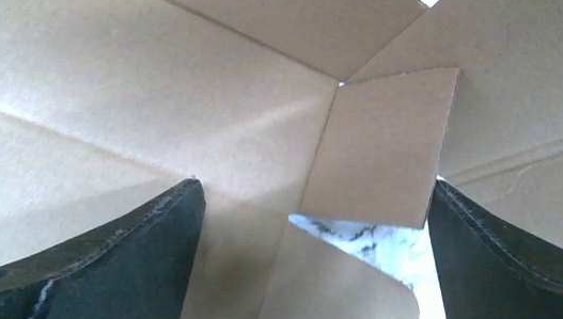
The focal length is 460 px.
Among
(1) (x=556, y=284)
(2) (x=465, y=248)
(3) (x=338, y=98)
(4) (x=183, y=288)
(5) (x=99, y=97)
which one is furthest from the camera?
(3) (x=338, y=98)

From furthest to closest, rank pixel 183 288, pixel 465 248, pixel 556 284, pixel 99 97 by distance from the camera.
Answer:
pixel 99 97 → pixel 183 288 → pixel 465 248 → pixel 556 284

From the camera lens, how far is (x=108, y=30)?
0.17 meters

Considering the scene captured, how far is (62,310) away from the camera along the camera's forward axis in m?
0.08

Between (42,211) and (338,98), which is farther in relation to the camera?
(338,98)

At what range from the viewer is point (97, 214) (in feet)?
0.50

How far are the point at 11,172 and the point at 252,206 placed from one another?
0.07m

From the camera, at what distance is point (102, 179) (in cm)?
15.6

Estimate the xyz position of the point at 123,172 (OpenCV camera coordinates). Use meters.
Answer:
(-0.051, 0.004, 0.158)

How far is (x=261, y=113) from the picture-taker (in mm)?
178

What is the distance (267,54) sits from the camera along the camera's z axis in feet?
0.60

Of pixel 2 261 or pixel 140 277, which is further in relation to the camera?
pixel 2 261

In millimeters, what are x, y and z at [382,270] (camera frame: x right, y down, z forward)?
(40, 44, 182)

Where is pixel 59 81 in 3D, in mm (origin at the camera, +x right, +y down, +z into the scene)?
(-72, -26, 158)

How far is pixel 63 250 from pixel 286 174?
9.3 cm

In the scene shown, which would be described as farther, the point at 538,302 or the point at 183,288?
the point at 183,288

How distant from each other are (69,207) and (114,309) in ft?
0.22

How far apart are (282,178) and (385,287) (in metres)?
0.06

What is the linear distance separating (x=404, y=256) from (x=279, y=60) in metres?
0.09

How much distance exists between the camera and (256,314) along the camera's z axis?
163 mm

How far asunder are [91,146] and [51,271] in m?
0.08

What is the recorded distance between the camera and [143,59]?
16.8 cm

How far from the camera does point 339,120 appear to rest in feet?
0.58
